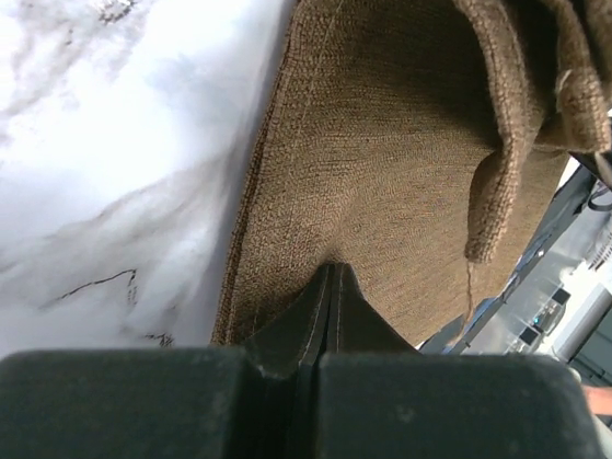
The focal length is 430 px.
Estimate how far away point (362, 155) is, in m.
0.121
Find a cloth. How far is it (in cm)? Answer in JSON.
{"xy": [443, 75], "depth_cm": 12.8}
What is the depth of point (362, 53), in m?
0.102
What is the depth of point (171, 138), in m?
0.081
